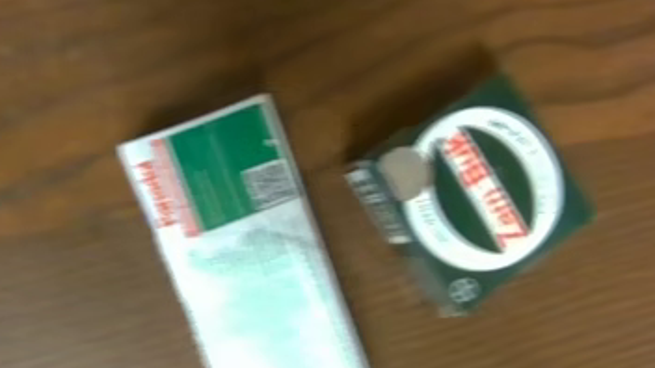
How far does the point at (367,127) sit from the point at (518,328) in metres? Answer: Measured point to point, the point at (518,328) and the point at (367,127) are 0.097 m apart.
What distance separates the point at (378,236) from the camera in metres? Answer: The distance from the camera to the point at (378,236) comes out to 0.232 m.
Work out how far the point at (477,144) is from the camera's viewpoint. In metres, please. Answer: The point at (477,144) sits 0.216 m from the camera.
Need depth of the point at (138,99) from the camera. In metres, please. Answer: The depth at the point at (138,99) is 0.214 m.
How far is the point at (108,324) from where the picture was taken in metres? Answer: In this image, the depth of the point at (108,324) is roughly 0.203 m.
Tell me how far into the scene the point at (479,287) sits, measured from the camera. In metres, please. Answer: The camera sees the point at (479,287) at a depth of 0.213 m.
